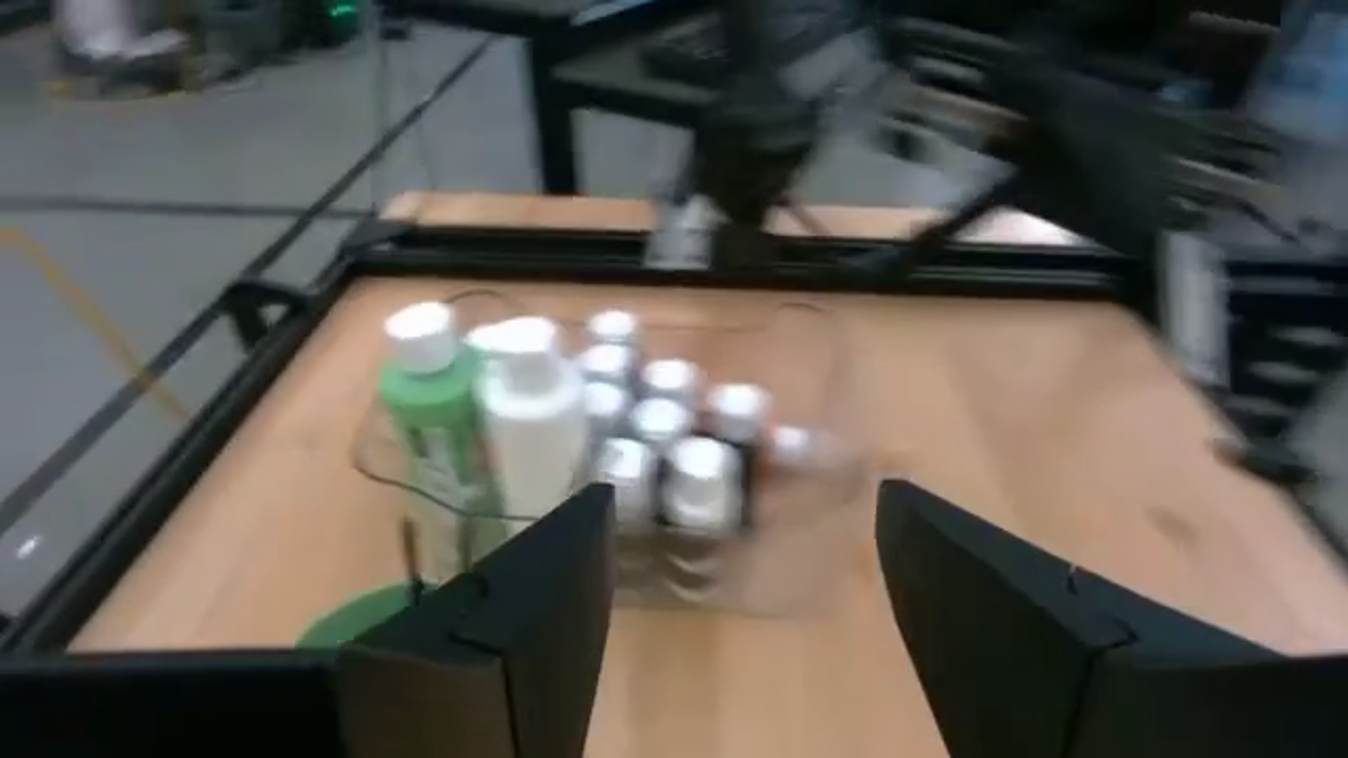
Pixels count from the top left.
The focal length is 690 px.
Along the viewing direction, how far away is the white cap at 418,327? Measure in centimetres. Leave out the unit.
30.2
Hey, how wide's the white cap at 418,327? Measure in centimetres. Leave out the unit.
2.6
